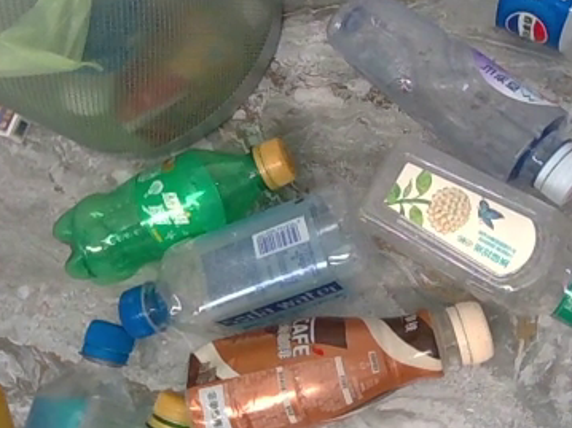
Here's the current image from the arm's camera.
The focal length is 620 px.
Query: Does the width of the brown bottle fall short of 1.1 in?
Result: no
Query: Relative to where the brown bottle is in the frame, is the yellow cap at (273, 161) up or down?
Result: up
